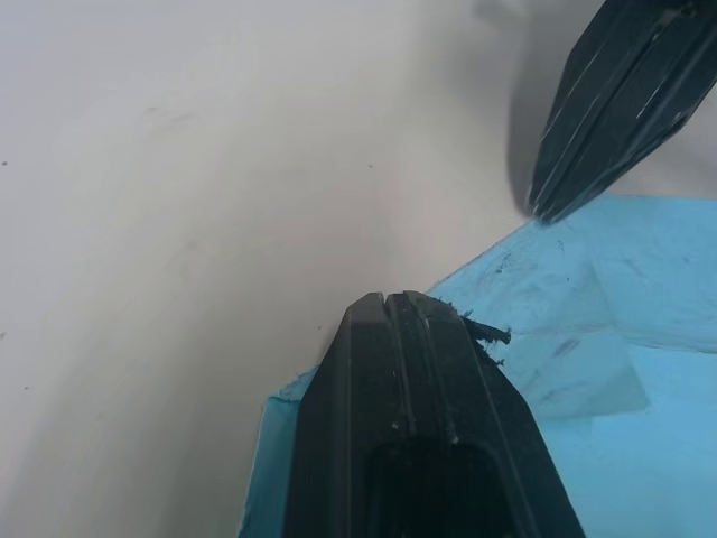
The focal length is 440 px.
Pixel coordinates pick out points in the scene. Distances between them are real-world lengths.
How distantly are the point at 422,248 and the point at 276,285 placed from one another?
0.038 m

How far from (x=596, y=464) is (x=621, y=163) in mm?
65

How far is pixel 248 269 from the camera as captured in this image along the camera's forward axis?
109 millimetres

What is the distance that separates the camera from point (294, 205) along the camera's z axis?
4.66 inches

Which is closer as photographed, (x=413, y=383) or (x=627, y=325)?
(x=413, y=383)

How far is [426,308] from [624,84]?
0.232ft

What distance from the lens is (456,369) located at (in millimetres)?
65

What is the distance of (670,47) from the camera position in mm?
94

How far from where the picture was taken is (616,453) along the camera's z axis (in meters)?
0.086

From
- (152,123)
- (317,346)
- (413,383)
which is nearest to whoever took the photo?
(413,383)

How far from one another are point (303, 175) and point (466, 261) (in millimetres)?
51

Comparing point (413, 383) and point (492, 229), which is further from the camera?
point (492, 229)

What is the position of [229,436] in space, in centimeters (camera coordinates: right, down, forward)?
(-2.6, 3.3, 8.6)

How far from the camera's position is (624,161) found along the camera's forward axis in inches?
3.90

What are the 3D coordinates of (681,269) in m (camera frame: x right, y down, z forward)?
(0.079, 0.000, 0.107)

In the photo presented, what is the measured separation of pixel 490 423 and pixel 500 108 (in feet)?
0.362

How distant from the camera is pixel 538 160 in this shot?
0.359ft

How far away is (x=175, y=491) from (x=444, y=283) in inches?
2.79

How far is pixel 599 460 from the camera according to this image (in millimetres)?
86

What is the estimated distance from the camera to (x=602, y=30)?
0.106 m

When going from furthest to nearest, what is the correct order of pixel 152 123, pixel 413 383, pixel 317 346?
pixel 152 123, pixel 317 346, pixel 413 383

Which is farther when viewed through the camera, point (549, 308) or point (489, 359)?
point (549, 308)

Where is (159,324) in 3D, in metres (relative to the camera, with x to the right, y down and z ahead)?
(-0.046, 0.013, 0.101)
